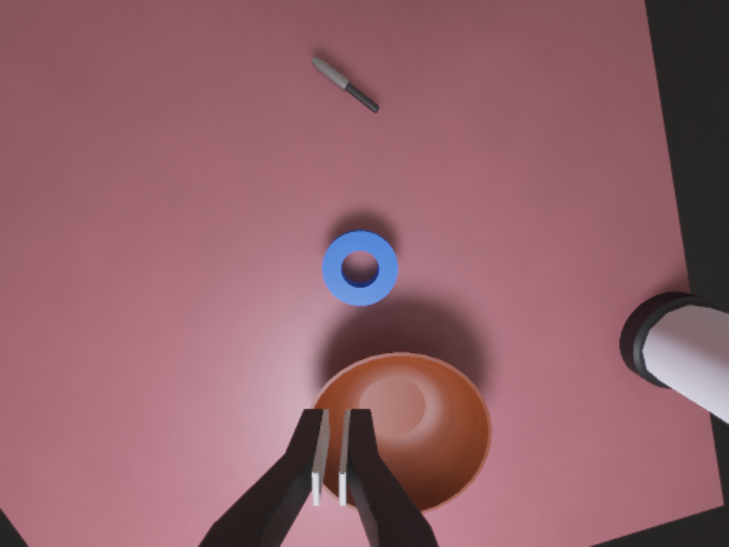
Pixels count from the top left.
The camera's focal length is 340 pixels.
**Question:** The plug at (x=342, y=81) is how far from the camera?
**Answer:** 10.4 in

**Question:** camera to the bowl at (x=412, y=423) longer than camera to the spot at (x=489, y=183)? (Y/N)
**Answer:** Y

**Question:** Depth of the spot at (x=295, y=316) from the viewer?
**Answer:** 12.4 in

